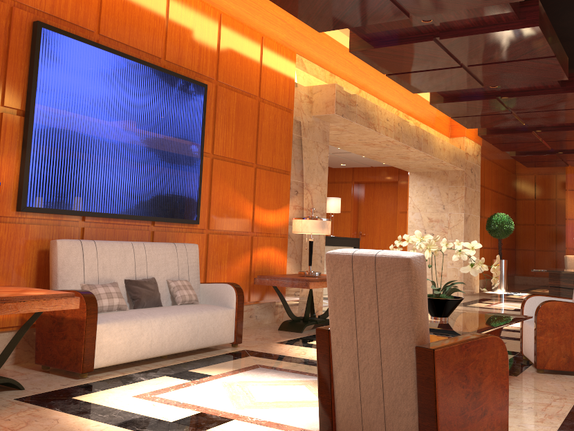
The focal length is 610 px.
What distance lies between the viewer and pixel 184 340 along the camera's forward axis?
201 inches

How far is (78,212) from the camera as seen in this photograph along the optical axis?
198 inches

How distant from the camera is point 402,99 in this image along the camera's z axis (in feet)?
36.6

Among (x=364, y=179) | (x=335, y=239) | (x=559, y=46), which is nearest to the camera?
(x=559, y=46)

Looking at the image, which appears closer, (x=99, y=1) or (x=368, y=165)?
(x=99, y=1)

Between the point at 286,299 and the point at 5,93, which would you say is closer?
the point at 5,93

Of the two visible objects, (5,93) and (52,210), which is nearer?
(5,93)

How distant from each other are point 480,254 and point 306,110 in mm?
9183

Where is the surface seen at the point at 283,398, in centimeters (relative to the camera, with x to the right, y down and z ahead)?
(-2, 116, 396)

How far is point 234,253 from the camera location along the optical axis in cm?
688

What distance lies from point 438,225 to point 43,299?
1092 cm

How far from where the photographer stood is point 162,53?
5.89 metres

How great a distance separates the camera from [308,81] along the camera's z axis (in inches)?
326

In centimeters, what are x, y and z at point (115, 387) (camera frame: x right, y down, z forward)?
(-111, 112, 410)

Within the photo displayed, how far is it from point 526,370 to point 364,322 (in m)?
2.96

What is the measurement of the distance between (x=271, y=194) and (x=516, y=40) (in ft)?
10.8

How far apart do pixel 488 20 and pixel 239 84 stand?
2782mm

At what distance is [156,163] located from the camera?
5759 millimetres

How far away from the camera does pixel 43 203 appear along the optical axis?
4764 millimetres

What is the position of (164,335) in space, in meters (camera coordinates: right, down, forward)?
(-0.96, 0.93, 4.90)

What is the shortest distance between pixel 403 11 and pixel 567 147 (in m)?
8.63

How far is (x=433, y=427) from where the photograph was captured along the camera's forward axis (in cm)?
254

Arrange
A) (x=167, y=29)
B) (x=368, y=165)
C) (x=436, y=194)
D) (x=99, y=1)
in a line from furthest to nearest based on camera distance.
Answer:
1. (x=368, y=165)
2. (x=436, y=194)
3. (x=167, y=29)
4. (x=99, y=1)
